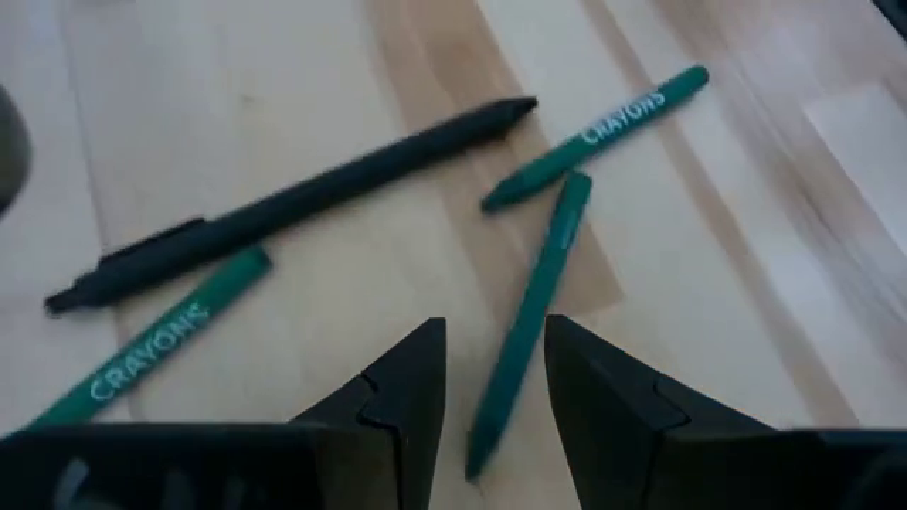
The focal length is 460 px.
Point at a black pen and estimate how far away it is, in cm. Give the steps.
Position in the image: (149, 262)
Opposite edges: (46, 306), (533, 99)
Span in pixels = √((533 - 46)² + (306 - 99)²) = 529 px
Real span ≈ 14.8 cm
Distance from the camera = focal length × real span / span in pixels = 460 × 14.8 / 529 = 12.9 cm
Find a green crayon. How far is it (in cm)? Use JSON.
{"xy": [678, 89], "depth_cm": 15.0}
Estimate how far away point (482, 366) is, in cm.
12.3
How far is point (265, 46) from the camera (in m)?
0.153
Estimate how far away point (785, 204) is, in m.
0.143
